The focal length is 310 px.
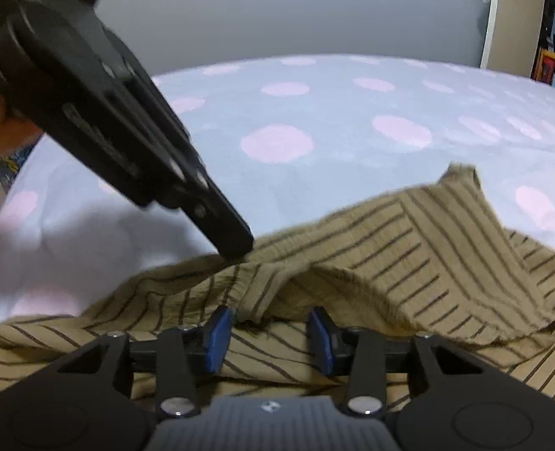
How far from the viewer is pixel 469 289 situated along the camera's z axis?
0.162 m

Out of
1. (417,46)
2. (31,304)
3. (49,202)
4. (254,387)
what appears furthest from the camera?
(417,46)

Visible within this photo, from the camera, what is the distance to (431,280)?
170mm

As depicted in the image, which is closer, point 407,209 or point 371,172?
point 407,209

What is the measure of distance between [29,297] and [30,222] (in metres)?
0.105

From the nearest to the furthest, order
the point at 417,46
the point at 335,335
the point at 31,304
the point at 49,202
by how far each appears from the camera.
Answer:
the point at 335,335, the point at 31,304, the point at 49,202, the point at 417,46

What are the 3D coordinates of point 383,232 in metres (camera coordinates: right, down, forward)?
(0.066, 0.004, 0.191)

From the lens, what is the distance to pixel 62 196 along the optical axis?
0.918 feet

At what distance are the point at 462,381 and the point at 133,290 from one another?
17.3 centimetres

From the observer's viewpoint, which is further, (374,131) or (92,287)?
(374,131)

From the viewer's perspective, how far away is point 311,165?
0.304 m

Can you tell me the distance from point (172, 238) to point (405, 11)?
1.426 meters

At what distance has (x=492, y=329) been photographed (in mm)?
139

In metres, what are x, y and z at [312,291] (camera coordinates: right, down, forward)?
(0.019, 0.035, 0.168)

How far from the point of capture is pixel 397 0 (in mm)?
1047

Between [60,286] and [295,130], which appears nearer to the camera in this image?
[60,286]

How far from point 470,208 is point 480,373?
15.5 centimetres

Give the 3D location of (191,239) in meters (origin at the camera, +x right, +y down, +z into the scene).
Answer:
(-0.063, 0.010, 0.232)

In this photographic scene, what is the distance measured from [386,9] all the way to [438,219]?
1.327m

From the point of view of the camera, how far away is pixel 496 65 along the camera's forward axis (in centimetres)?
121.4

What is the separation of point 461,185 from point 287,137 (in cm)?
20.4

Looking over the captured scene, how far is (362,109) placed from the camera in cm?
40.4

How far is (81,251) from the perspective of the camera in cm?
22.3
